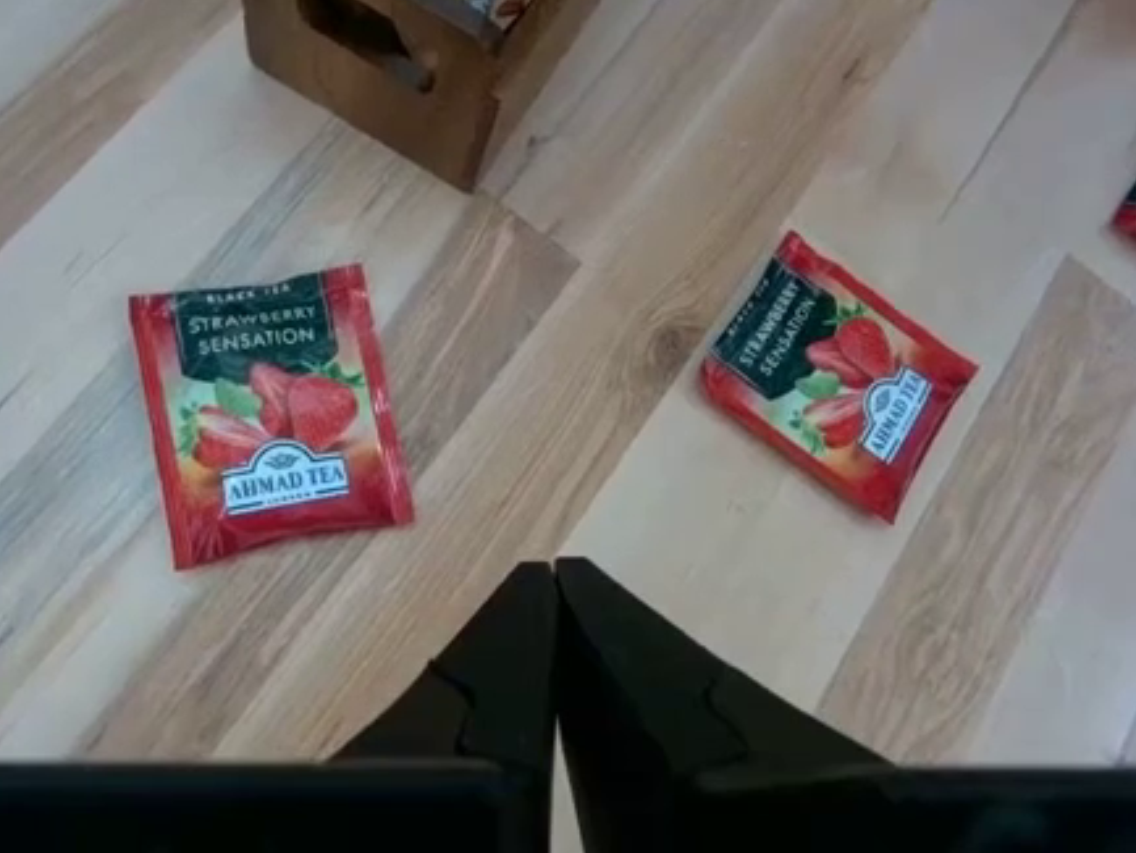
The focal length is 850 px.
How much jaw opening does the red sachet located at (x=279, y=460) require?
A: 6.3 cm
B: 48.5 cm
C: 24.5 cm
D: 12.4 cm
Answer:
A
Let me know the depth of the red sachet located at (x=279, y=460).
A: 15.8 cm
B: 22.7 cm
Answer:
B
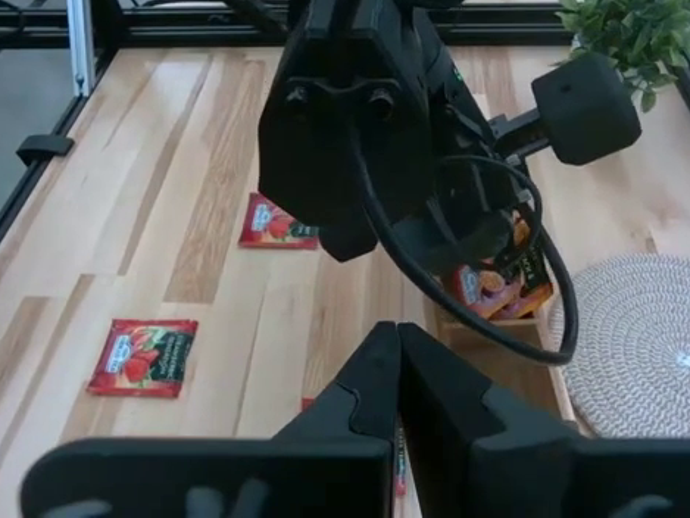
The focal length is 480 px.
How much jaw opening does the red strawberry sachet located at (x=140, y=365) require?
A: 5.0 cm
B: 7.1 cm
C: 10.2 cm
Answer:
B
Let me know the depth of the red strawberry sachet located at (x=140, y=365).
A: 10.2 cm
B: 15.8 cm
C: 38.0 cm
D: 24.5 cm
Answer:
C
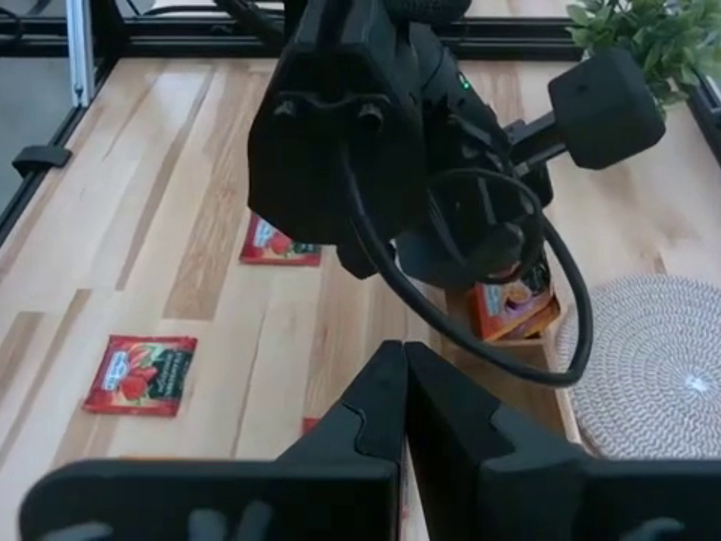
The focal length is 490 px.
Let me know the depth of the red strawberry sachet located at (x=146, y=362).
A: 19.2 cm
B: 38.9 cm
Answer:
B
